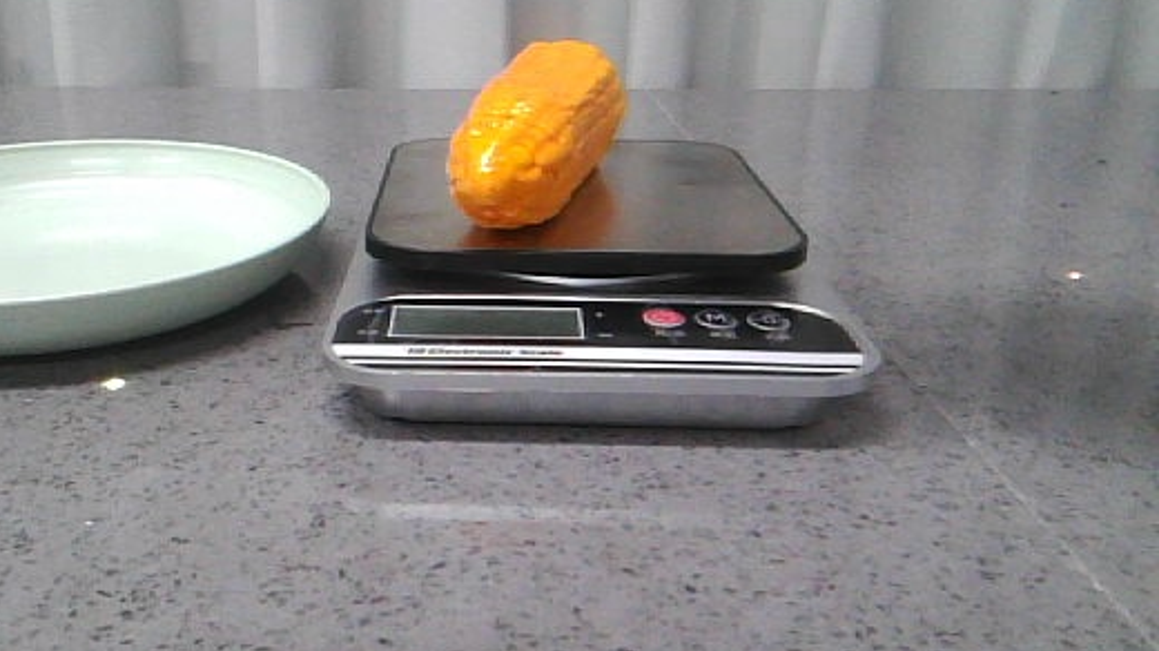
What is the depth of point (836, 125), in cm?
76.9
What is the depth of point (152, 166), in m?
0.479
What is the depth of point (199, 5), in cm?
82.2
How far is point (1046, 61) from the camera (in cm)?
75.1
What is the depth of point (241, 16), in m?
0.807
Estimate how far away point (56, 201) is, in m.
0.474
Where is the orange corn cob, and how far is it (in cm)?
(531, 139), 31.7 cm
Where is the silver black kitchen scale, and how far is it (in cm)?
(449, 319), 32.2 cm
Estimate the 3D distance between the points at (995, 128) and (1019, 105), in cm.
3.0
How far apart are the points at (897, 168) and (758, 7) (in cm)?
17.0
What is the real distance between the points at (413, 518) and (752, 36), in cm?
64.4
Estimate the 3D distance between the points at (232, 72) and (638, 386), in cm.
63.3
